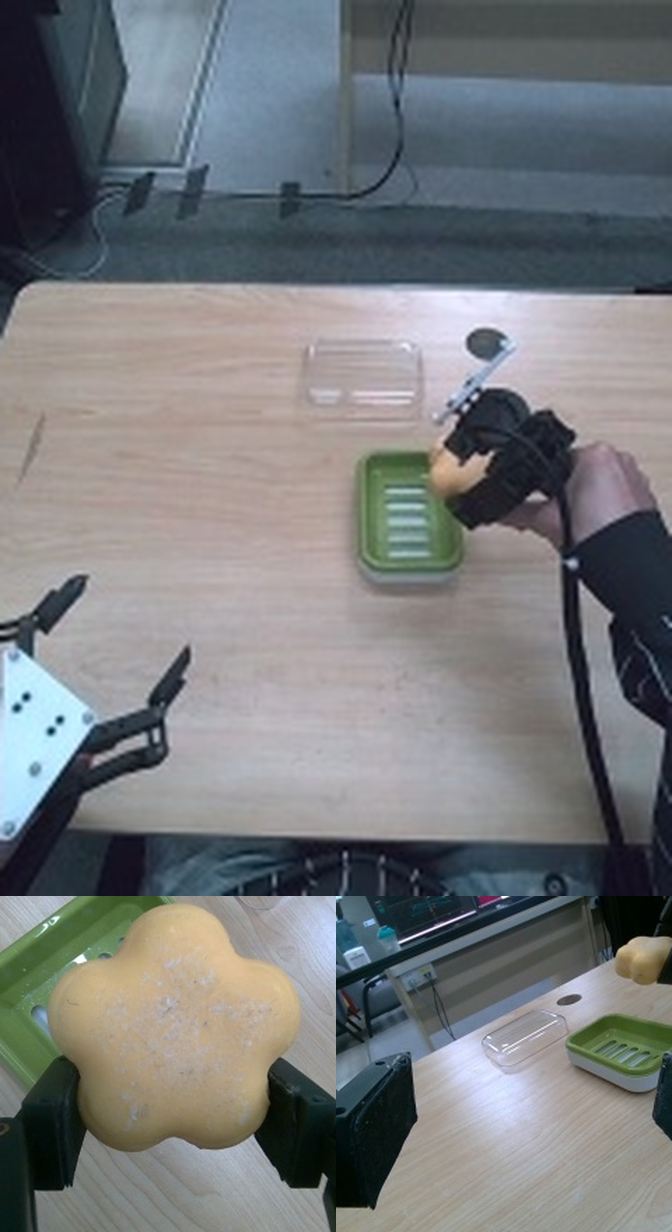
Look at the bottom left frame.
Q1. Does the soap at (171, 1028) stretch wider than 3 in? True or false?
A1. False.

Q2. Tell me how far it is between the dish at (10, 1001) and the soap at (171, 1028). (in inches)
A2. 5

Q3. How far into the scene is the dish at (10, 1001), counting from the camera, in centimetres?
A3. 16

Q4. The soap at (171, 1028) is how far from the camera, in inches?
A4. 3

